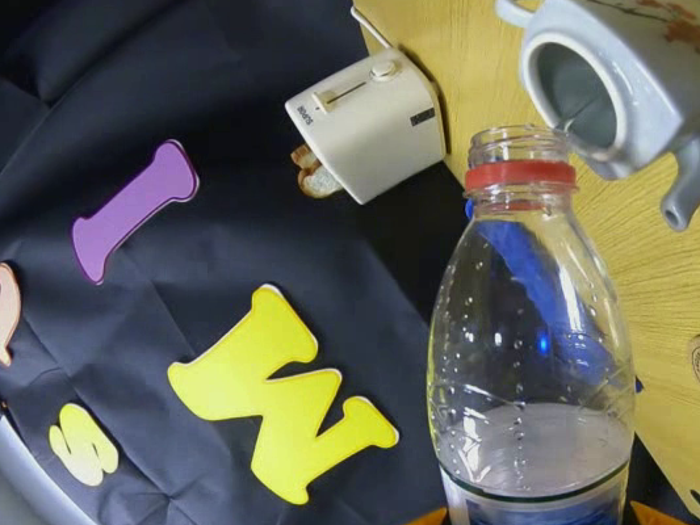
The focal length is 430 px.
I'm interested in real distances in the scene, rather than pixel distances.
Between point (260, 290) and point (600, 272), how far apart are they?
2.065 feet

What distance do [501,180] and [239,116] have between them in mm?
712

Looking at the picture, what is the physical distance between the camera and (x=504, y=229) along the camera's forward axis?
98 mm

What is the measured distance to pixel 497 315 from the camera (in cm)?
9.2

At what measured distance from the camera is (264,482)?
649 mm

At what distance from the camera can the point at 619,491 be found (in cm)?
8.2

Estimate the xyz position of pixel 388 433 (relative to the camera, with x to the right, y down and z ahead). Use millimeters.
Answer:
(43, 290, 592)

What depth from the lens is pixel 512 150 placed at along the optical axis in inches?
3.91

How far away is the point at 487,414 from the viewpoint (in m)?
0.090

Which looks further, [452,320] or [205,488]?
[205,488]

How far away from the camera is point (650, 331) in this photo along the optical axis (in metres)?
0.317

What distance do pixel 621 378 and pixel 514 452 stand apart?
0.119ft

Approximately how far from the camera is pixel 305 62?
0.657 meters

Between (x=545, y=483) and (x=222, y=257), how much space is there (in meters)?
0.685

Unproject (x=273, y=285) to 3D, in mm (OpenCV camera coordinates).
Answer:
(-125, 36, 676)

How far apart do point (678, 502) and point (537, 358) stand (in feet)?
2.516

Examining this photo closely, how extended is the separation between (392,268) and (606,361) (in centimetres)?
53.8

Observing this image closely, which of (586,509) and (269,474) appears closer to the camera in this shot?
(586,509)

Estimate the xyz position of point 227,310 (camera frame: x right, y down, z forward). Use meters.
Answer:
(-0.213, 0.078, 0.694)

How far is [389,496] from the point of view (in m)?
0.585

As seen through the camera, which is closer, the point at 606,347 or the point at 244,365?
the point at 606,347
